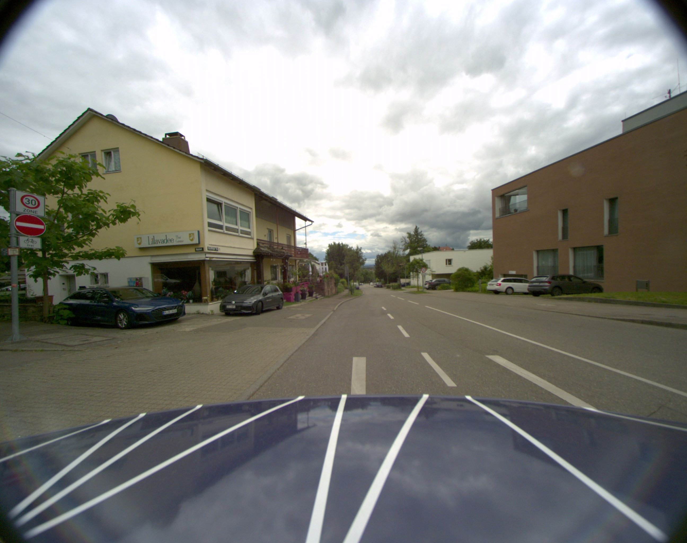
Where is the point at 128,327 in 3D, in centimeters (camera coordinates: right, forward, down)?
(-711, 794, 175)

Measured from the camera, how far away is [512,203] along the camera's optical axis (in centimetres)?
3015

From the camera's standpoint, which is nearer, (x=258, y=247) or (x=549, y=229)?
(x=258, y=247)

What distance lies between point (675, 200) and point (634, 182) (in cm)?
237

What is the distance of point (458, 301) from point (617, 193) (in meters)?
12.6

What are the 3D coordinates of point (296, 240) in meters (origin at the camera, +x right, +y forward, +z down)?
(-5.14, 25.88, -3.58)

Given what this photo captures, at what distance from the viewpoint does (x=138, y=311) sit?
8.09 m

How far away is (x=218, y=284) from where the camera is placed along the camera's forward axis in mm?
16154

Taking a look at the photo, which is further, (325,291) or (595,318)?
(325,291)

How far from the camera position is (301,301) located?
20.1m

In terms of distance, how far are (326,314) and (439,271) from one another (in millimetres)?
42754

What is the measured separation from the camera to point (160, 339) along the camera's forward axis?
717cm

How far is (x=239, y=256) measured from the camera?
1372 cm

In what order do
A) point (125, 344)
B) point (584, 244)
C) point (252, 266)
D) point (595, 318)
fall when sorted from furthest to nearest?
point (584, 244)
point (252, 266)
point (595, 318)
point (125, 344)

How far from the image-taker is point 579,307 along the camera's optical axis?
11.5 meters

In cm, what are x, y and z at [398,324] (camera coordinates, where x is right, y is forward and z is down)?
(193, 867, 181)

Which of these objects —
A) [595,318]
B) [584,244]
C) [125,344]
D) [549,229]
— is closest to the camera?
[125,344]

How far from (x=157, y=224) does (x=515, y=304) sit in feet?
64.3

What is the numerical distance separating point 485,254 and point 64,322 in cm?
5643

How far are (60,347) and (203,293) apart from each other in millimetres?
5437

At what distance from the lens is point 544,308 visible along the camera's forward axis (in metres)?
12.1

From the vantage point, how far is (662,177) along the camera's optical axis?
563 inches

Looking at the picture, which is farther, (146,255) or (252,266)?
(252,266)
